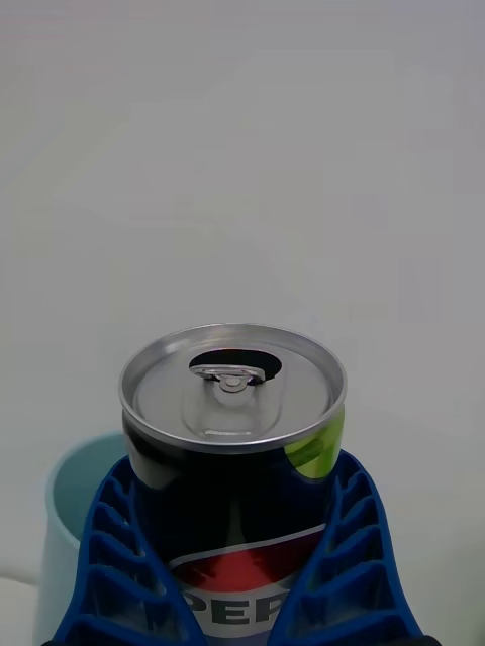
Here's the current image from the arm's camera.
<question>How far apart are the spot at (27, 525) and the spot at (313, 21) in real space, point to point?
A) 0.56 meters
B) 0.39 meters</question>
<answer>A</answer>
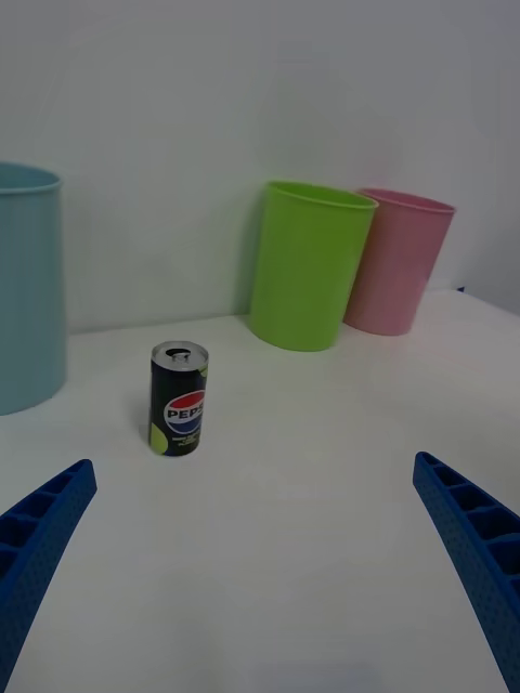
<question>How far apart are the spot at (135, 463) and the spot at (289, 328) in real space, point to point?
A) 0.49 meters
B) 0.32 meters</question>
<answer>B</answer>
